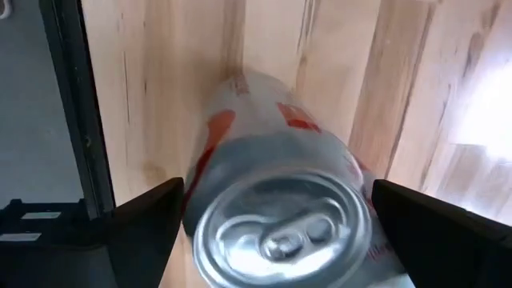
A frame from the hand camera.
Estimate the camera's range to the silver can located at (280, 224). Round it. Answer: 8 cm
